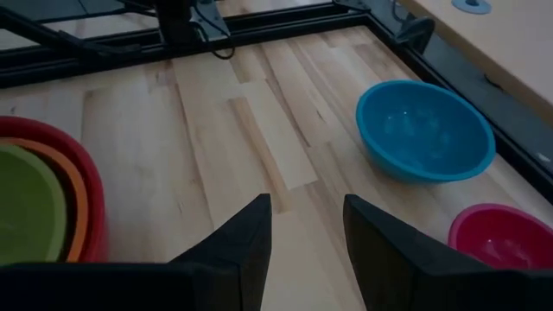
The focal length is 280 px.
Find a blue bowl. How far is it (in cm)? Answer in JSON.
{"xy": [427, 135], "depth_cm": 36.9}
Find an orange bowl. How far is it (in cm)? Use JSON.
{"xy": [66, 171], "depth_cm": 21.9}
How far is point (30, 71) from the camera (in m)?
0.41
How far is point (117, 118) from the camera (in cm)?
38.5
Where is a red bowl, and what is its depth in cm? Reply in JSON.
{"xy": [498, 234], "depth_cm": 28.4}
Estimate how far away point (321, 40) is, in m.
0.52
